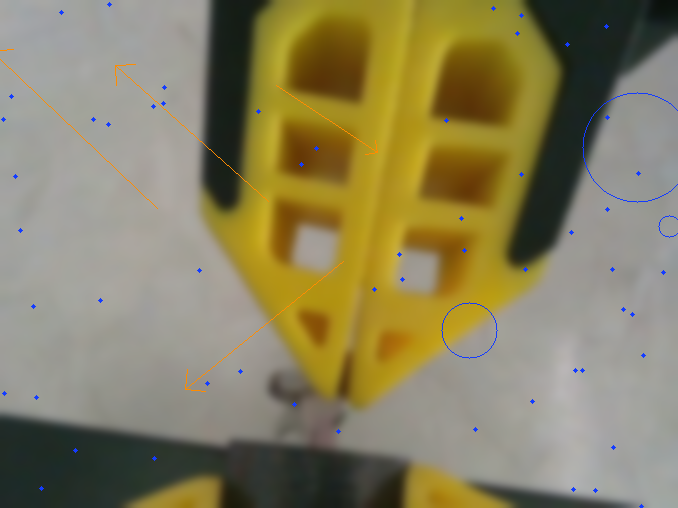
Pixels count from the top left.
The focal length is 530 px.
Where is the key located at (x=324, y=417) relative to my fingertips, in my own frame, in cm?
0.3 right, then 1.2 up, then 1.0 forward

